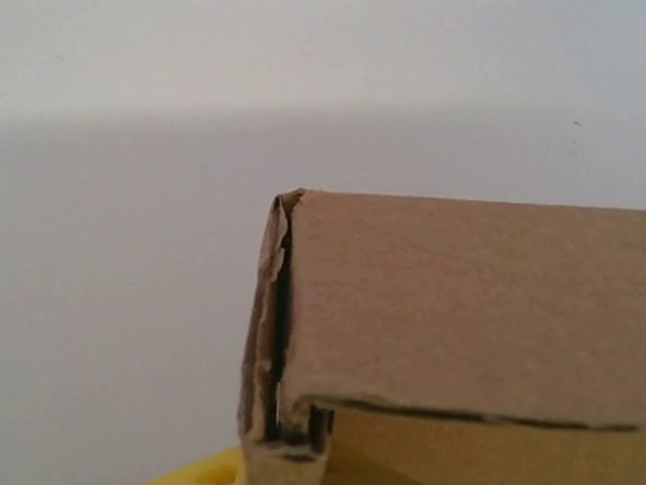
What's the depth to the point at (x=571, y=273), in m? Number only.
0.080
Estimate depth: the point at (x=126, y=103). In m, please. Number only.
0.183
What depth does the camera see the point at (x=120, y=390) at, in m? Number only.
0.144
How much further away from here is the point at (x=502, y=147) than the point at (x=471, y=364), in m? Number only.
0.204
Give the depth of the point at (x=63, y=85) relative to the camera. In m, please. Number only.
0.176
